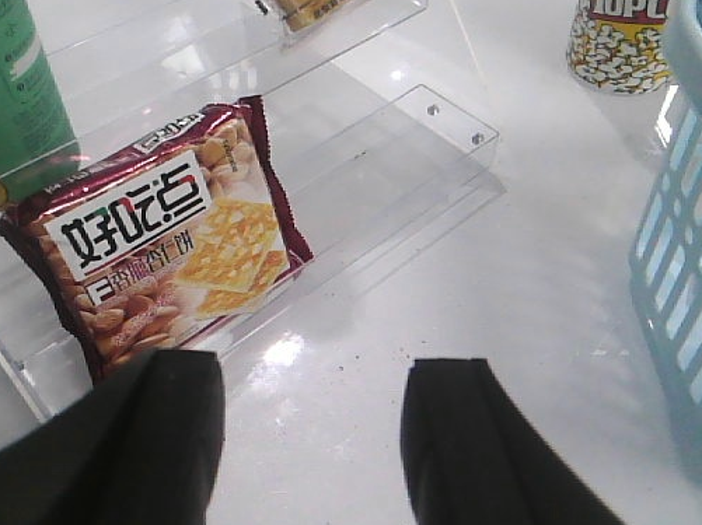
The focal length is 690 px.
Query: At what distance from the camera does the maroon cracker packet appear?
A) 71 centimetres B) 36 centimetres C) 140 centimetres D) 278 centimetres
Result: B
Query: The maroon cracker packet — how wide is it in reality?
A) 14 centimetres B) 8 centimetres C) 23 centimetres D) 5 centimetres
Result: A
